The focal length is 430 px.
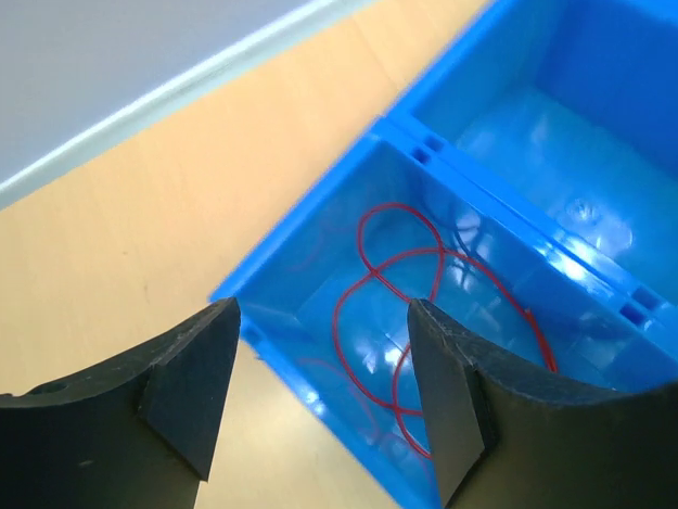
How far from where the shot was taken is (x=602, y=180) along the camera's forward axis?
1.115 ft

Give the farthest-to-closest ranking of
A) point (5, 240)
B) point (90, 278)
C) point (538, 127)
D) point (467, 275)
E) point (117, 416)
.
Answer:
1. point (5, 240)
2. point (90, 278)
3. point (538, 127)
4. point (467, 275)
5. point (117, 416)

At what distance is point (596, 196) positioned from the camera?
1.106ft

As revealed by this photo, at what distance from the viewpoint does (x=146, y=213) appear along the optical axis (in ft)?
1.352

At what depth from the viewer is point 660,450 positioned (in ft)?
0.126

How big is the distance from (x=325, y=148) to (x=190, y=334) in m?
0.313

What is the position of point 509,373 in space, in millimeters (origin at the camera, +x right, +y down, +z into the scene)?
(33, 23, 81)

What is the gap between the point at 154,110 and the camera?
0.446 meters

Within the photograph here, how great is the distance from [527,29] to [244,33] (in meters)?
0.265

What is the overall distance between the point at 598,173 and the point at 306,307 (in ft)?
0.858

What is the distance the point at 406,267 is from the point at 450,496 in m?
0.255

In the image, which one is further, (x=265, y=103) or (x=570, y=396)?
(x=265, y=103)

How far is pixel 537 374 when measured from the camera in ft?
0.264

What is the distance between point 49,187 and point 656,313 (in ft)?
1.733

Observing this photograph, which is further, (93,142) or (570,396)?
(93,142)

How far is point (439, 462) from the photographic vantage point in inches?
4.24

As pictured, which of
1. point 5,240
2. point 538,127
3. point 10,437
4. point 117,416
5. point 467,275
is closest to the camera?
point 10,437

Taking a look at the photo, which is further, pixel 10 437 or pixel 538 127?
pixel 538 127

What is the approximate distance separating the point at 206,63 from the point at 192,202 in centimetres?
14.7

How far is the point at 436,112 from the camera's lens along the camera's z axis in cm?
29.2

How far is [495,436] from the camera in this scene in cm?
7.0

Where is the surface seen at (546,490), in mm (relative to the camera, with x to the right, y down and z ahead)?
(29, 33, 59)

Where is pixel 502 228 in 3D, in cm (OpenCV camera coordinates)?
(9.1, -1.4, 23.6)
